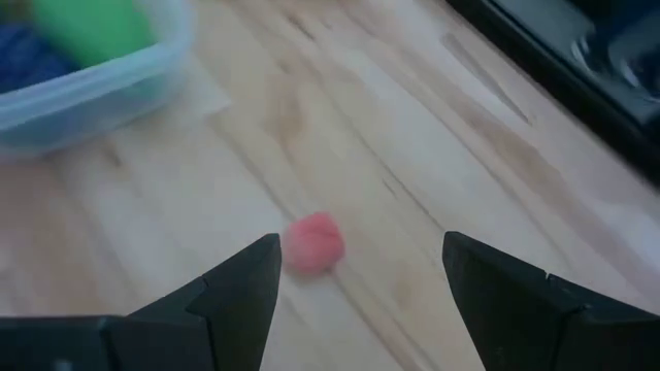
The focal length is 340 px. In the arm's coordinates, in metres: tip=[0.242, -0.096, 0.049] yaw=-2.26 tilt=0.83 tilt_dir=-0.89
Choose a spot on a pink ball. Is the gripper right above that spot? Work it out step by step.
Pink ball: pixel (312, 240)
Where the gripper would land: (323, 283)
Error right in the picture: about -0.009 m
Error up in the picture: about 0.016 m
Picture right, in the arm's axes = (cos(yaw), sin(yaw)) = (cos(-2.26), sin(-2.26)) = (-0.636, -0.772)
Picture up, in the arm's axes = (-sin(yaw), cos(yaw)) = (0.772, -0.636)
Move = error right * picture right + error up * picture up = -0.009 * (-0.636, -0.772) + 0.016 * (0.772, -0.636) = (0.018, -0.003) m
Goal = tip + move = (0.242, -0.096) + (0.018, -0.003) = (0.260, -0.099) m
Length of the move = sqrt(0.018^2 + (-0.003)^2) = 0.018 m
Lined up (within 0.02 m)? 0.018 < 0.02, so yes
